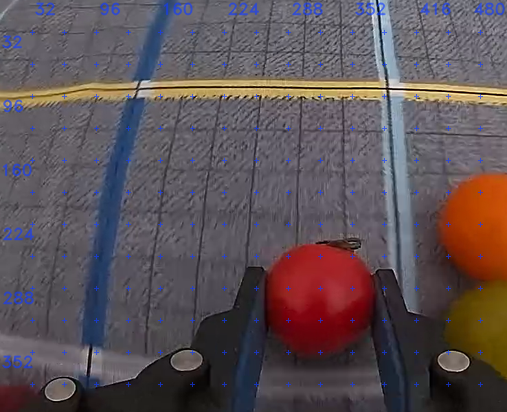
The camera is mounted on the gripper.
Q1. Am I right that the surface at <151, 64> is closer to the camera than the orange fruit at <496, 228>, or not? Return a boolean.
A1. False

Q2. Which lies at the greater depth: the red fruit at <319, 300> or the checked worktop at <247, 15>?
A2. I'd go with the checked worktop.

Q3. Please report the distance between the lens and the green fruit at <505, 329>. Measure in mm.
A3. It's roughly 91 mm from the lens.

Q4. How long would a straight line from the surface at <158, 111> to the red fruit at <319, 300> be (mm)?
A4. approx 102 mm

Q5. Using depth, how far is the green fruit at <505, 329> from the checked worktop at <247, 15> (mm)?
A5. 164 mm or so.

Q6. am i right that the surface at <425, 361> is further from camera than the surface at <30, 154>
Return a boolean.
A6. False

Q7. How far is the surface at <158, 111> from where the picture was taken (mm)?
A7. I'd say 163 mm.

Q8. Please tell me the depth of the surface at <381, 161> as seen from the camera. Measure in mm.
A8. Somewhere near 147 mm.

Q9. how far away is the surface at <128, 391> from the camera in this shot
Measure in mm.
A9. Maybe 74 mm.

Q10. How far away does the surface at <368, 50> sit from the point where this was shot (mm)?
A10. Somewhere near 167 mm.

